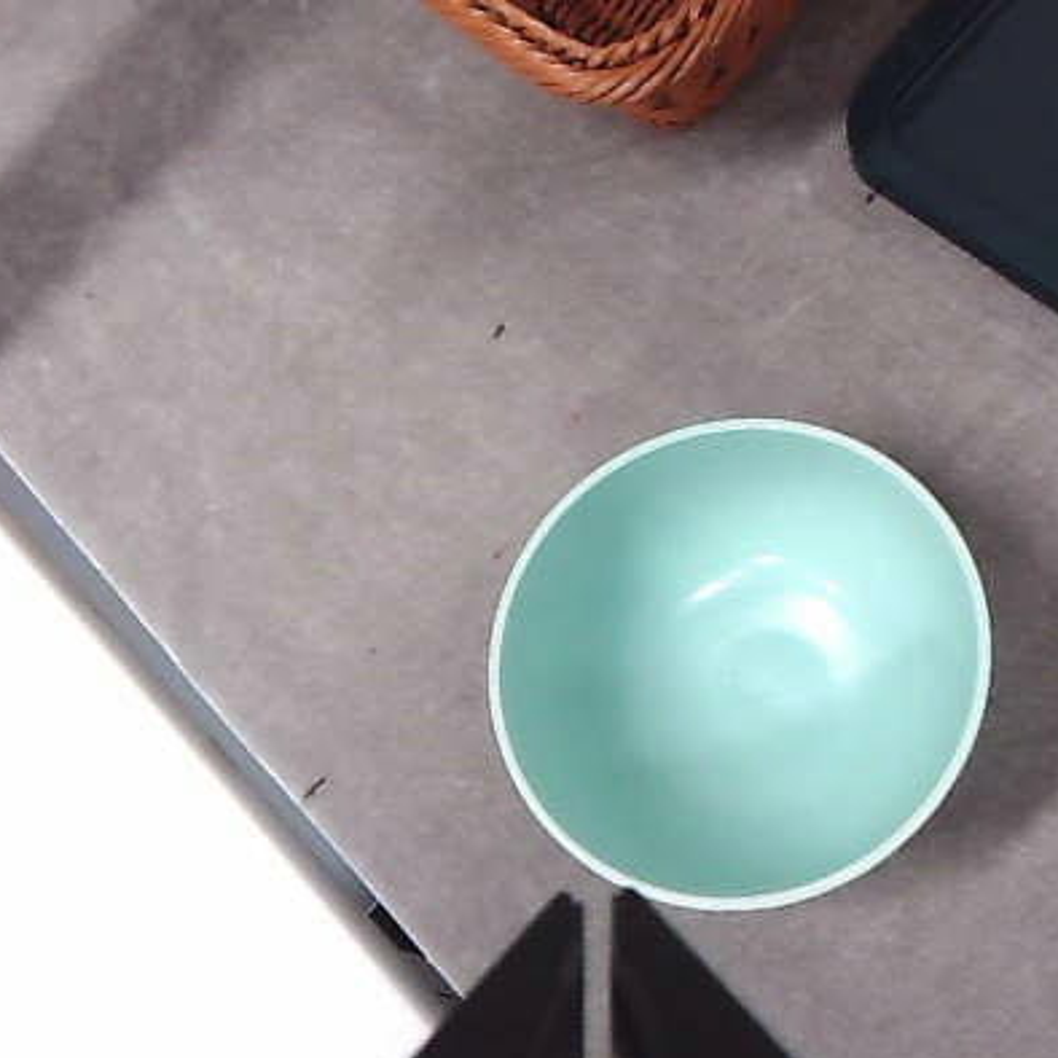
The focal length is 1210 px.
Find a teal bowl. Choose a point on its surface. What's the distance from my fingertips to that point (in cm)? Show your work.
Where the fingertips would meet: at (600, 931), depth ≈ 12.3 cm
Teal bowl: at (745, 637), depth ≈ 33.9 cm
Forward = object depth − fingertip depth = 33.9 − 12.3 = 21.6 cm
Right of the fingertips ≈ 4.2 cm
Down from the fingertips ≈ -3.1 cm
Straight-line distance = √(forward² + right² + down²) = √(21.6² + 4.2² + (-3.1)²) = 22.2 cm
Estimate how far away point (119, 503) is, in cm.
42.5
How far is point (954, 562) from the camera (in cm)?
29.3
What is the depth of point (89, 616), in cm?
41.3
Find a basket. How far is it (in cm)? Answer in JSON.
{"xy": [661, 60], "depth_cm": 32.8}
